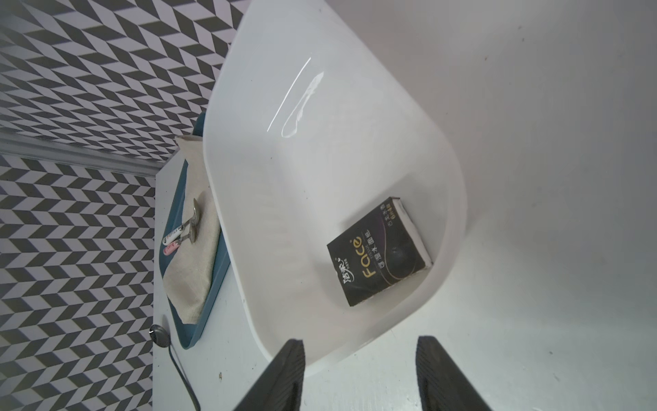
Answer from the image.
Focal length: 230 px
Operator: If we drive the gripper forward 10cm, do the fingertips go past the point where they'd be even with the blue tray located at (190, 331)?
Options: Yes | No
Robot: No
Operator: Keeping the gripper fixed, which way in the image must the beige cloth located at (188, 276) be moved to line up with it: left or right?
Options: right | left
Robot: right
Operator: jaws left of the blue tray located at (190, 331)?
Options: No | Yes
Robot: No
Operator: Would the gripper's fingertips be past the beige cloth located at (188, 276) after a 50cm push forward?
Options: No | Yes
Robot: Yes
